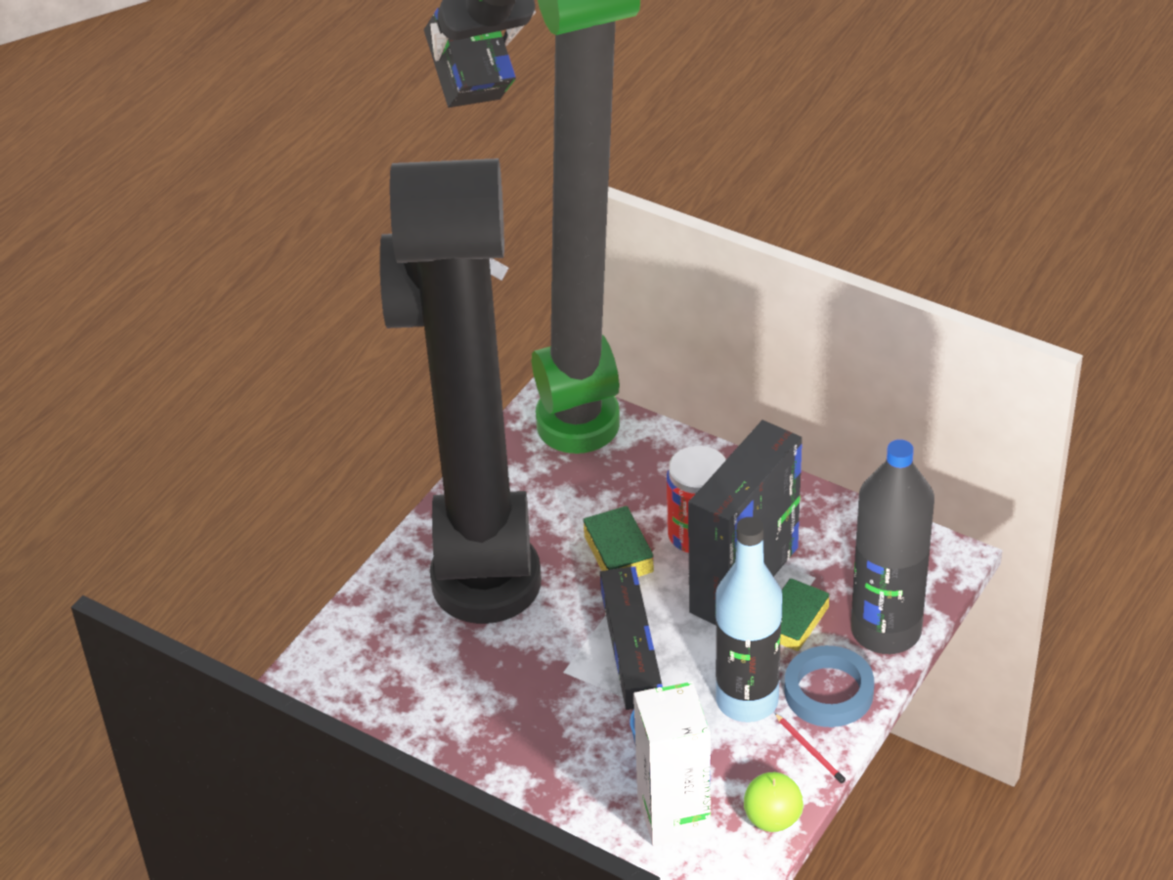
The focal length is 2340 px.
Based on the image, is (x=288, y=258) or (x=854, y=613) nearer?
(x=854, y=613)

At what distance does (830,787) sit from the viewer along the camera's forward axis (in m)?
2.729

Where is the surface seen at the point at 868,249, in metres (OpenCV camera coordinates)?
(0.536, -0.361, 4.451)

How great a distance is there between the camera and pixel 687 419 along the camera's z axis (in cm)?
341.7

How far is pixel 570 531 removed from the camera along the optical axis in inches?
119.57

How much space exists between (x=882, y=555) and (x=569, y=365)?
20.69 inches

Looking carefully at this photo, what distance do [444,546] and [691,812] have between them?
0.465 metres

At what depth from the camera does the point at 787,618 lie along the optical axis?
9.454 feet

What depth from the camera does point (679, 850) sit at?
2.674m

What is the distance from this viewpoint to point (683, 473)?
2.926m

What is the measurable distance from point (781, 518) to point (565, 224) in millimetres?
454

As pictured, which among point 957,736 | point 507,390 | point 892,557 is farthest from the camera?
point 507,390

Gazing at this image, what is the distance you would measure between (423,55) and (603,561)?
2.252 m

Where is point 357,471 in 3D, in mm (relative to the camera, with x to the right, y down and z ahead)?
(-399, 55, 4076)

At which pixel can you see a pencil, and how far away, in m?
[811, 749], 2.759 m

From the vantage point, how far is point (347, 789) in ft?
7.913

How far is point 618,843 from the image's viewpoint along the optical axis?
2.684 meters

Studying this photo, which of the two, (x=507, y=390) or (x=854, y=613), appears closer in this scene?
(x=854, y=613)
